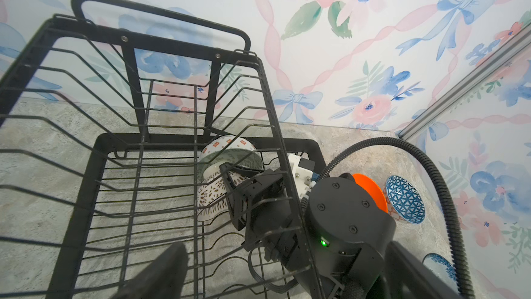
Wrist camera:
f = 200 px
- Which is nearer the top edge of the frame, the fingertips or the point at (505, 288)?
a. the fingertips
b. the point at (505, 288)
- a. the fingertips
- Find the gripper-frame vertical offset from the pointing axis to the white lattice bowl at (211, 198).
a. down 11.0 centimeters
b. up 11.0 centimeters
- a. down 11.0 centimeters
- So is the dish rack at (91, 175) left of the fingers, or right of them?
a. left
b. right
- a. left
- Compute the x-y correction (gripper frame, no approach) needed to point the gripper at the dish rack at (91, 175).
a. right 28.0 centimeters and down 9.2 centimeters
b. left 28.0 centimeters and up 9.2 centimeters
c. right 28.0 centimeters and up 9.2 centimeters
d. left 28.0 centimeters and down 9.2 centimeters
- d. left 28.0 centimeters and down 9.2 centimeters
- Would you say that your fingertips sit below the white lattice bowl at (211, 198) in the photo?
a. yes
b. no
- a. yes
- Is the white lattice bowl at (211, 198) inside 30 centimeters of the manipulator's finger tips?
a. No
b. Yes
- b. Yes
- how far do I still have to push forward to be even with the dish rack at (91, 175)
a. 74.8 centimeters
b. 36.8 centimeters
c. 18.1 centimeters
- c. 18.1 centimeters
